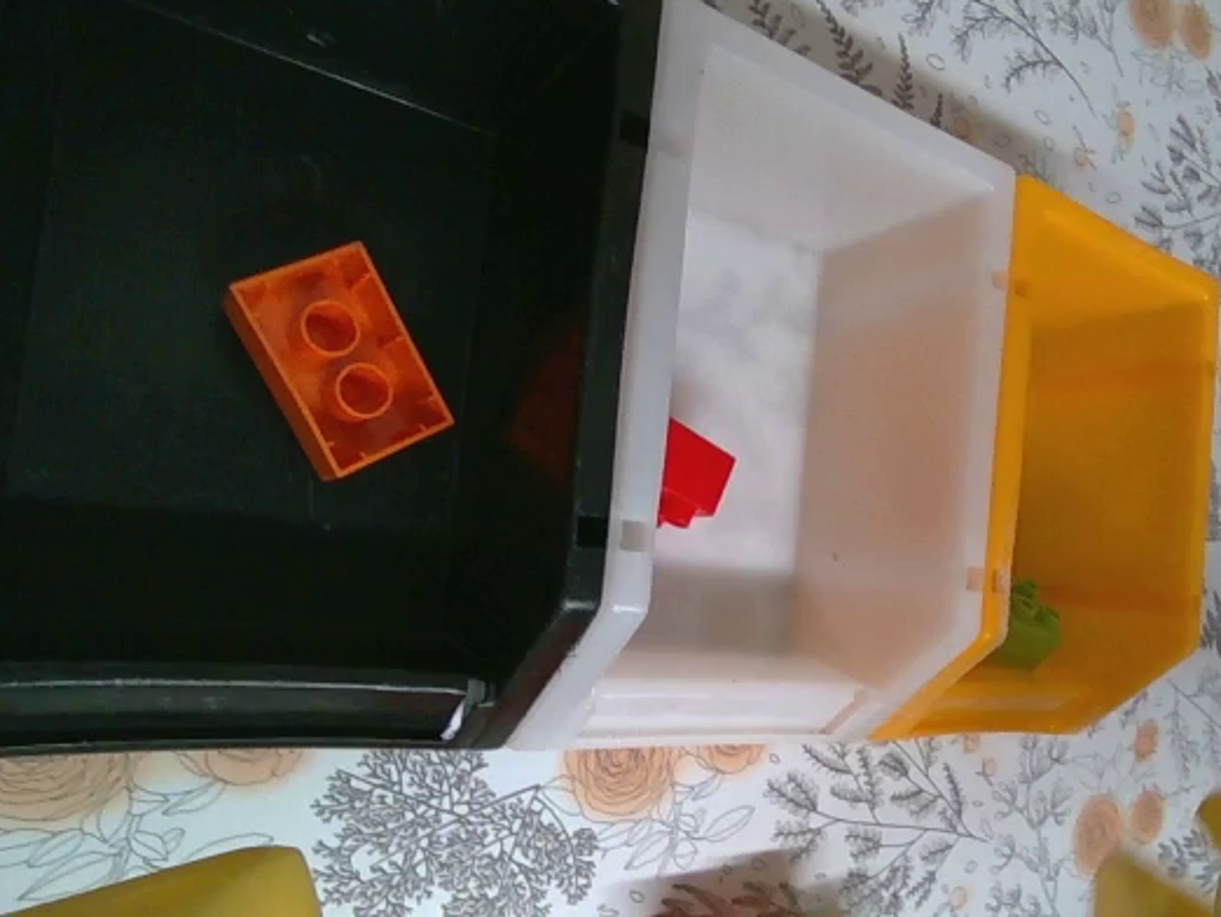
Prompt: What's the biggest dimension of the white bin near (817, 312)? Answer in a sentence.
Response: End to end, the white bin near (817, 312) spans about 18.1 centimetres.

Prompt: From this vantage point, how far off is the red lego near (698, 466)? Answer in a sentence.
Response: The depth of the red lego near (698, 466) is 26.2 centimetres.

Prompt: Which sits further from the lens, the black bin near (192, 139) or the orange-yellow bin near (1112, 323)? Answer in a sentence.
Response: Ranking the orange-yellow bin near (1112, 323) and the black bin near (192, 139) by depth, the farther comes out as the orange-yellow bin.

